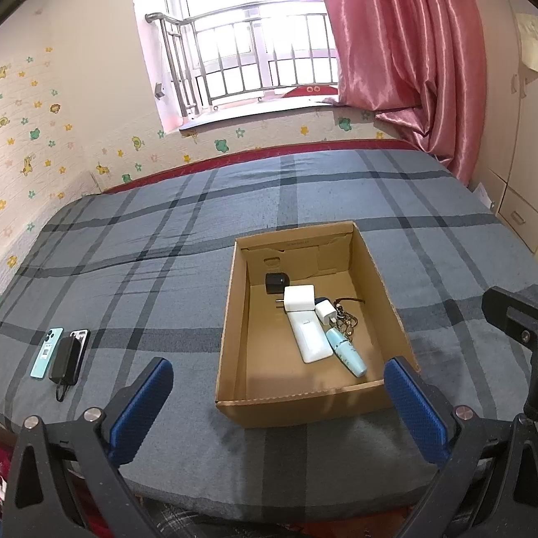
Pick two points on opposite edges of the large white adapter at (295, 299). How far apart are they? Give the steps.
Actual size ~ 4.4 cm
Edges: (294, 285), (296, 311)
Size in the image = sqrt((296 - 294)**2 + (311 - 285)**2) = 26 px
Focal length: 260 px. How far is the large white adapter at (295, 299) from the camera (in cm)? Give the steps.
Depth = focal length * actual size / size in the image = 260 * 4.4 / 26 = 44.0 cm
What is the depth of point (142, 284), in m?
0.58
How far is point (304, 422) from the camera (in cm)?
29.9
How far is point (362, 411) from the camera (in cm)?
28.6
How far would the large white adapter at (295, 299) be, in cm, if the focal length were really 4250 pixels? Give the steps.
Depth = focal length * actual size / size in the image = 4250 * 4.4 / 26 = 719.2 cm
